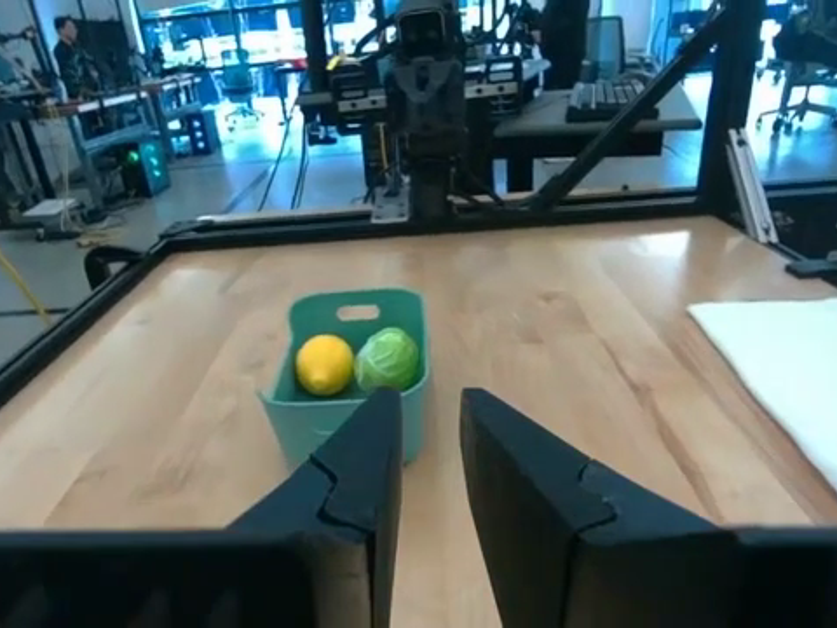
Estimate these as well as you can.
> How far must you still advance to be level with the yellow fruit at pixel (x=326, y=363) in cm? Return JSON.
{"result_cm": 26.1}
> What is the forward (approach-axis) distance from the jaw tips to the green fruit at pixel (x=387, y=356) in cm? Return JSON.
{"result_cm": 25.4}
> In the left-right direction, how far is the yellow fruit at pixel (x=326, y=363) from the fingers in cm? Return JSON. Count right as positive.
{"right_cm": -5.0}
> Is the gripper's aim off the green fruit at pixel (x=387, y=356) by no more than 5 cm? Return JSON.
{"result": false}
